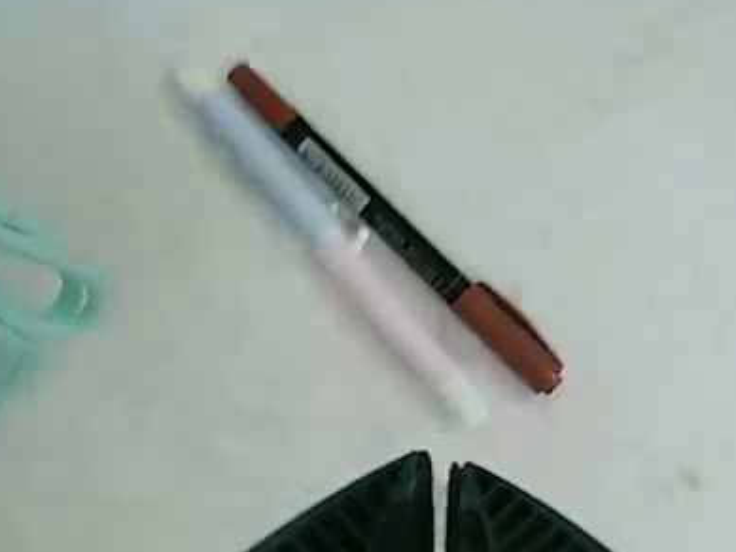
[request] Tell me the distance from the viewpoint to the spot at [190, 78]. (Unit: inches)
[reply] Around 11.9 inches.
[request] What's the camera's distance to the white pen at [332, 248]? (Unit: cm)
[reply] That's 28.6 centimeters.
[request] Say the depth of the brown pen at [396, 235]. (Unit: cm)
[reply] It's about 28.8 centimeters away.
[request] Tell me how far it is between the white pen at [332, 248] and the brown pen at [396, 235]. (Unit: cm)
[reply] Around 2.2 centimeters.
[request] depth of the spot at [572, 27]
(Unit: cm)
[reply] The spot at [572, 27] sits about 31.0 centimeters away.
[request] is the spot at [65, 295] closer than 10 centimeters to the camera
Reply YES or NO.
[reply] NO.
